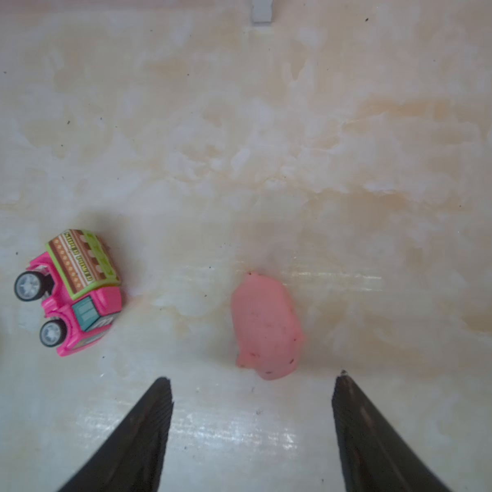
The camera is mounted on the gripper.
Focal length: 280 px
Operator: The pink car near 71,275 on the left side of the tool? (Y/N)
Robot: Y
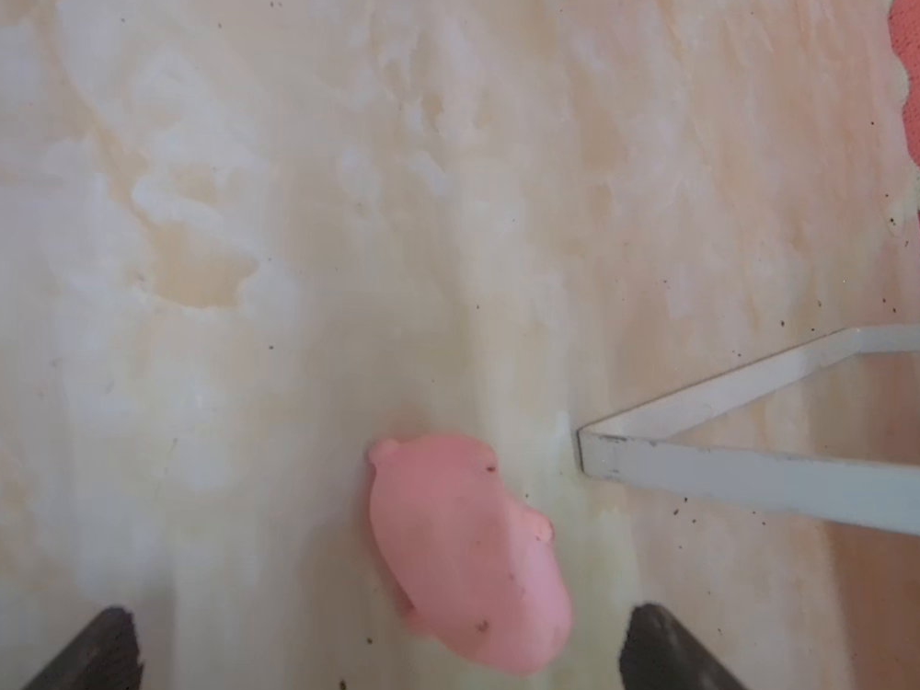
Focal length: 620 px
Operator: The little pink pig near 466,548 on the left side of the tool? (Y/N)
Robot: N
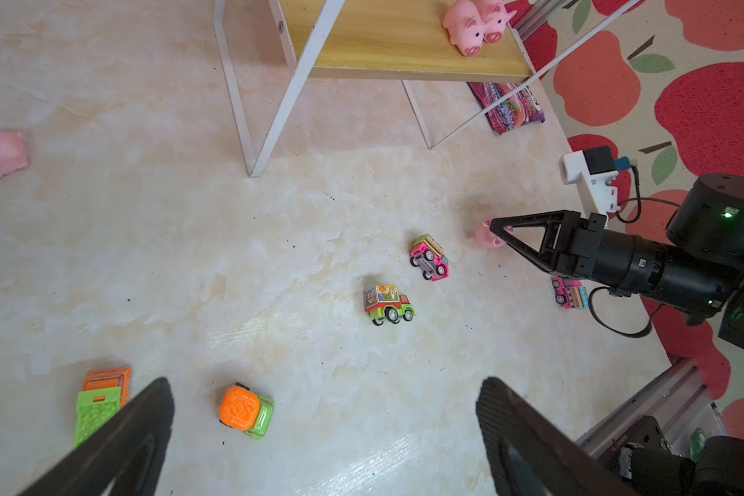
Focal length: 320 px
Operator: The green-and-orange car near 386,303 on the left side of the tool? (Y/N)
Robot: N
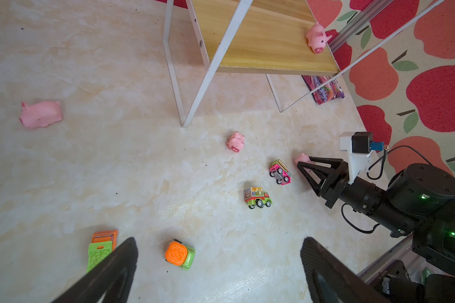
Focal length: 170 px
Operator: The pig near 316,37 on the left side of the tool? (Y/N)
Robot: N
